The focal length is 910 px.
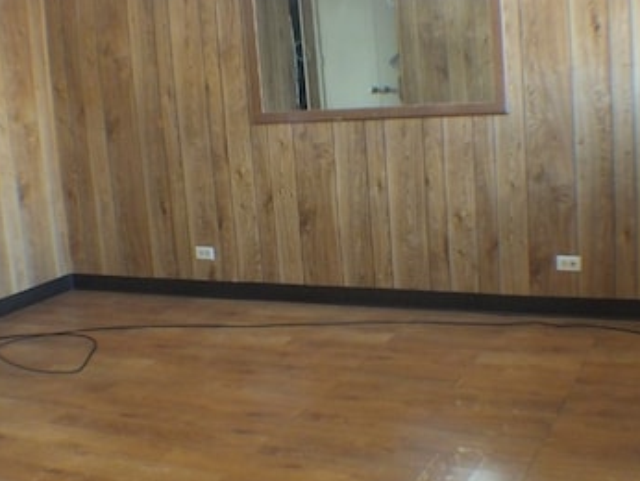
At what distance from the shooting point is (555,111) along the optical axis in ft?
14.3

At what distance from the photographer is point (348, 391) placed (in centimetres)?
374

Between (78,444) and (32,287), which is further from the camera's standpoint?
(32,287)

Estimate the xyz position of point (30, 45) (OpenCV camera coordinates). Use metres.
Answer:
(-1.75, -1.18, 5.57)

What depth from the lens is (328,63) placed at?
482cm

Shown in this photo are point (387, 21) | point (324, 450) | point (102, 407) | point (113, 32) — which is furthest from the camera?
point (113, 32)

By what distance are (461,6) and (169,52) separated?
5.80ft

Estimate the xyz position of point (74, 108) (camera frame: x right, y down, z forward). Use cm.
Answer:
(-150, -81, 566)

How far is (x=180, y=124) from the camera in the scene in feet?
17.5

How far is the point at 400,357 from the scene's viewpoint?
4113mm

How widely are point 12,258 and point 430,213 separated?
2.51 metres

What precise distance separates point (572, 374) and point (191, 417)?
1544 millimetres

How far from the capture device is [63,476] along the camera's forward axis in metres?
3.14

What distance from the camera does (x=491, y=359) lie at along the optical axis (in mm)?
3987

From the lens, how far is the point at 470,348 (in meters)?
4.15

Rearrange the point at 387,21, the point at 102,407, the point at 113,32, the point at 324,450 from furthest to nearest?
the point at 113,32 > the point at 387,21 > the point at 102,407 > the point at 324,450

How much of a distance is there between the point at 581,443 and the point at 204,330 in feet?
7.59

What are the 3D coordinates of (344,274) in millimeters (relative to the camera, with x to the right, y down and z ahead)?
(139, 188, 5043)

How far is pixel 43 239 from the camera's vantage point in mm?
5699

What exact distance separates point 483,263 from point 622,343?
874 mm

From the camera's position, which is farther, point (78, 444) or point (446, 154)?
point (446, 154)

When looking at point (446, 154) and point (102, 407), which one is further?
point (446, 154)

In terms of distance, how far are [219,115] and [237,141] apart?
0.60 feet
